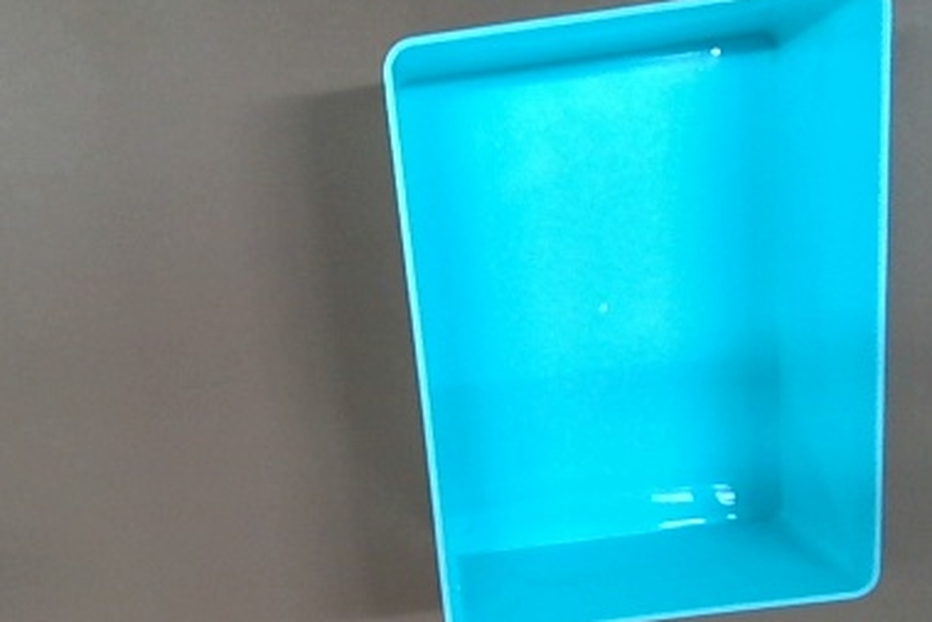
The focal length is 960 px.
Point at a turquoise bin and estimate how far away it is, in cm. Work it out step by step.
Pixel: (647, 190)
Edge pixels: (633, 9), (701, 612)
Size in the image = sqrt((701 - 633)^2 + (612 - 9)^2) = 607 px
Physical size ≈ 32.1 cm
Depth = focal length * physical size / size in the image = 960 * 32.1 / 607 = 50.8 cm
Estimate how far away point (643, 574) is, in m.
0.572
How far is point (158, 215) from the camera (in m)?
0.570
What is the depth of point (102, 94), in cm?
55.2
